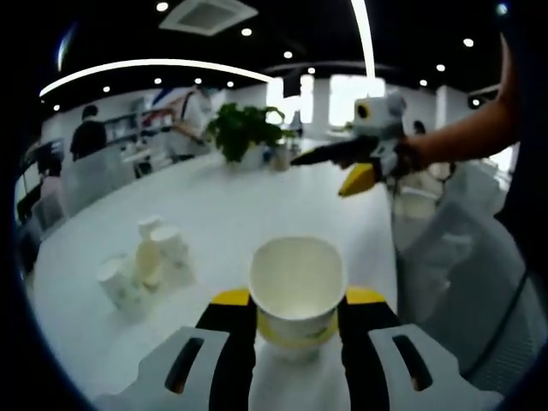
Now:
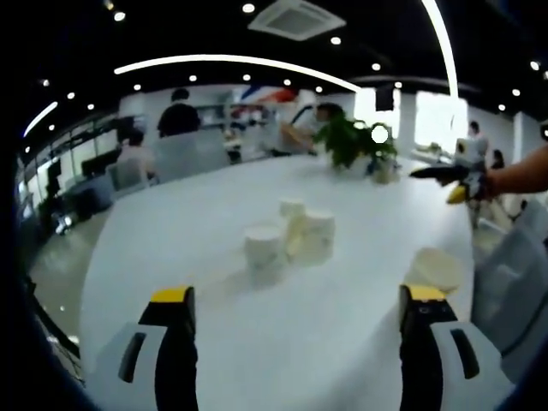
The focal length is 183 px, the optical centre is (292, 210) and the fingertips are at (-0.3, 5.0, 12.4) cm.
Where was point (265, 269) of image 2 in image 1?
[124, 306]
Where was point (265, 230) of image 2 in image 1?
[111, 266]
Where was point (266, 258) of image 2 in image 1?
[117, 295]
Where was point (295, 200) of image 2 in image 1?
[152, 219]
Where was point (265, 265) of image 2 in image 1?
[121, 303]
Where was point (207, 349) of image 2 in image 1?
out of view
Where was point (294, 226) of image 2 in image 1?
[145, 253]
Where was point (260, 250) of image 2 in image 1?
[110, 289]
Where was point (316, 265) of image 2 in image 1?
[184, 287]
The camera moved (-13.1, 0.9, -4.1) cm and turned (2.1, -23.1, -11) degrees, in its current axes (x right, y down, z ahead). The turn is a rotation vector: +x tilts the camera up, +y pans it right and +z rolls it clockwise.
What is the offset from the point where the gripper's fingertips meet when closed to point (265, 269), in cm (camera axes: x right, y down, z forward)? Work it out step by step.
Same point in image 1: (124, 306)
Lens distortion: too large to triangulate
Estimated depth ≈ 25.0 cm
Right of the camera ≈ -3.7 cm
Down from the camera ≈ 8.4 cm
Offset = (right, down, depth) - fingertips = (-3.7, 8.4, 25.0) - (-0.3, 5.0, 12.4) = (-3.4, 3.4, 12.6) cm
Between the fingers? no
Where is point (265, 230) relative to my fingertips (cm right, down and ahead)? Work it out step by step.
Same point in image 1: (111, 266)
Lens distortion: too large to triangulate
Estimated depth ≈ 25.9 cm
Right of the camera = (x - centre x) × depth / focal length = (265 - 292) × 25.9 / 183 = -3.8 cm
Down from the camera = (y - centre y) × depth / focal length = (230 - 210) × 25.9 / 183 = 2.8 cm
Offset = (right, down, depth) - fingertips = (-3.8, 2.8, 25.9) - (-0.3, 5.0, 12.4) = (-3.5, -2.2, 13.5) cm
Between the fingers? no
